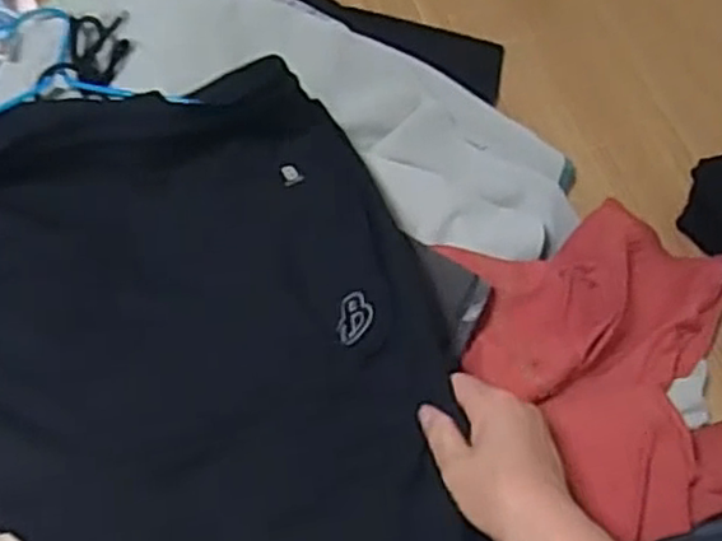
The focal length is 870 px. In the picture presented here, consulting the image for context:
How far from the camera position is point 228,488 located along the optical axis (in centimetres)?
59.4

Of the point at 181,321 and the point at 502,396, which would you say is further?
the point at 181,321

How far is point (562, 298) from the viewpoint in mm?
680

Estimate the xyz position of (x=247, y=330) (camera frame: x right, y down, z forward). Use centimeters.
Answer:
(-7.9, 4.1, 61.8)

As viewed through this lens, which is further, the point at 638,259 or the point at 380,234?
the point at 638,259

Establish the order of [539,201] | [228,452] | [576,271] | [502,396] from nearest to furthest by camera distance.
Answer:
[502,396] → [228,452] → [576,271] → [539,201]

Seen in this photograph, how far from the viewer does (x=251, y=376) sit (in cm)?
60.8

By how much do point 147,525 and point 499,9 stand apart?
1.957ft

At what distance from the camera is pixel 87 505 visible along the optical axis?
22.48 inches

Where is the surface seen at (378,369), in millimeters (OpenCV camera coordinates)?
(12, 66, 590)

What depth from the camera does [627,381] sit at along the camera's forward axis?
654mm

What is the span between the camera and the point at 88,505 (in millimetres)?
571

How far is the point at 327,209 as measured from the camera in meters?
0.638

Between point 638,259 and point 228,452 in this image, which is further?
point 638,259

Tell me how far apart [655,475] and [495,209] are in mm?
263

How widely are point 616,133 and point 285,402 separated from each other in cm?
44.0

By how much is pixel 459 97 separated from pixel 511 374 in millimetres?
306

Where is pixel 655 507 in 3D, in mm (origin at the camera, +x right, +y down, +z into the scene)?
(200, 161, 602)

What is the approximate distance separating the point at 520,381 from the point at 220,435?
213mm

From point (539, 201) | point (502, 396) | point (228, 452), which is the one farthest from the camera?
point (539, 201)

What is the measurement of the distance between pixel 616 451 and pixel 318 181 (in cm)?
28.2

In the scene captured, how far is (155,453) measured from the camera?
0.593m

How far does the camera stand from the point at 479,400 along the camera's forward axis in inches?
21.06
